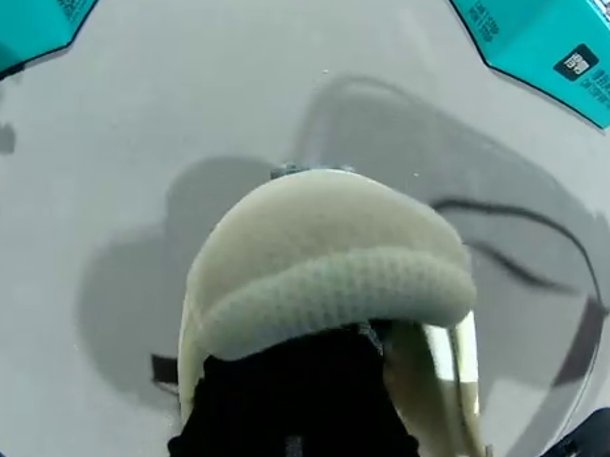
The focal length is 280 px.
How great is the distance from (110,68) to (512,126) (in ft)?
1.128

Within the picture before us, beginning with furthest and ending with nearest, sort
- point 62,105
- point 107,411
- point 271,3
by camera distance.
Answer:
point 271,3
point 62,105
point 107,411

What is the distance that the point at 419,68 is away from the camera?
0.184m

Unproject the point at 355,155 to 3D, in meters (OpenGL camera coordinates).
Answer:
(0.031, 0.043, -0.162)

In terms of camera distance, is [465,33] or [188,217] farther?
[465,33]

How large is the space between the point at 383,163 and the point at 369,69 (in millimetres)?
75

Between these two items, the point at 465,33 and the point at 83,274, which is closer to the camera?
the point at 83,274

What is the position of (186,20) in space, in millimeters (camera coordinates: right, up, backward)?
(-92, 163, -161)

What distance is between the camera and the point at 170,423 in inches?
4.80

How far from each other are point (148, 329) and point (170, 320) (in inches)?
0.61

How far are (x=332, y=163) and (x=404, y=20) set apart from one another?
0.174m

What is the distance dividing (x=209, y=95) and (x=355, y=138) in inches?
3.77

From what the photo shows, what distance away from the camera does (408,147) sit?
169 mm

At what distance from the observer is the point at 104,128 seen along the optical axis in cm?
14.0

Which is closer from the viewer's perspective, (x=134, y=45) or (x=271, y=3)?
(x=134, y=45)

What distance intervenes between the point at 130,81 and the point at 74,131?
0.054m

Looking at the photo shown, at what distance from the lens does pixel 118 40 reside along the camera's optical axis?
15.0 centimetres

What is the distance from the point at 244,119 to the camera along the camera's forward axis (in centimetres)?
15.5

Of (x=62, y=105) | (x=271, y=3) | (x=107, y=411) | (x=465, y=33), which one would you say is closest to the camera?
(x=107, y=411)

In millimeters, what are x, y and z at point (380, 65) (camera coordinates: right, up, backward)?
(58, 120, -177)

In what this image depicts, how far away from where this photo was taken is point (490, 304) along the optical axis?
0.162 metres

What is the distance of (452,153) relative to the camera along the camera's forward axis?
0.571 ft

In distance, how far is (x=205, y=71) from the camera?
0.512ft
